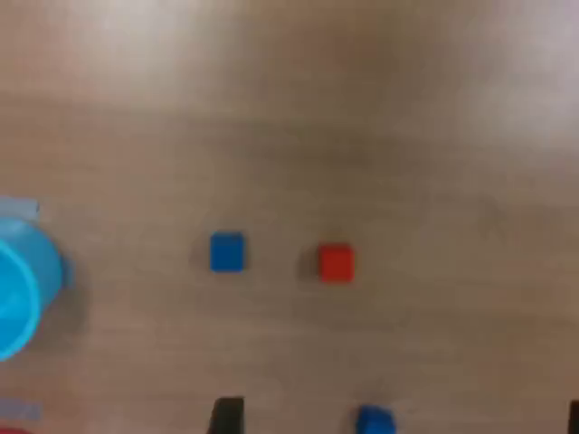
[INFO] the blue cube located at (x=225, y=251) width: 1.1 inches
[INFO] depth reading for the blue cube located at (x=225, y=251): 16.6 inches
